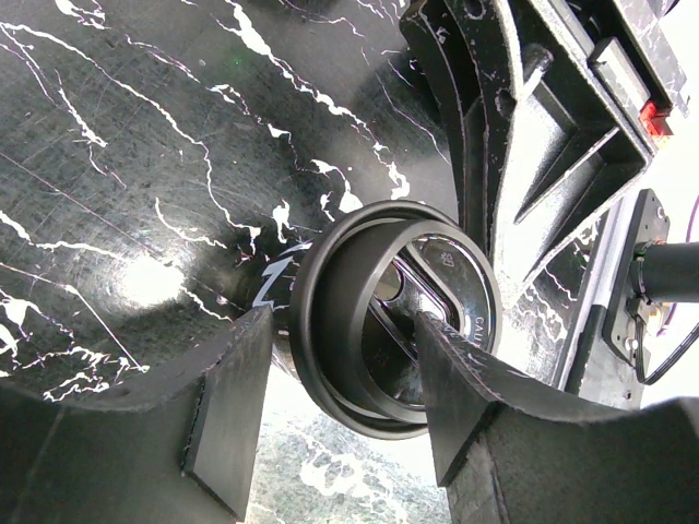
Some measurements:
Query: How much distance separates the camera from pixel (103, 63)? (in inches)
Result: I'd estimate 7.5 inches.
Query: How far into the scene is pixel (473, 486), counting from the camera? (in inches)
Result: 3.2 inches, roughly.
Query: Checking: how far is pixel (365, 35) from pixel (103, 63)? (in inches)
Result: About 6.3 inches.
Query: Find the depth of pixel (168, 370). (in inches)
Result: About 3.5 inches from the camera.
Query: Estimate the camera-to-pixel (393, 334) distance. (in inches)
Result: 5.7 inches from the camera.
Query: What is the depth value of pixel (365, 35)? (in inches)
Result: Looks like 10.8 inches.
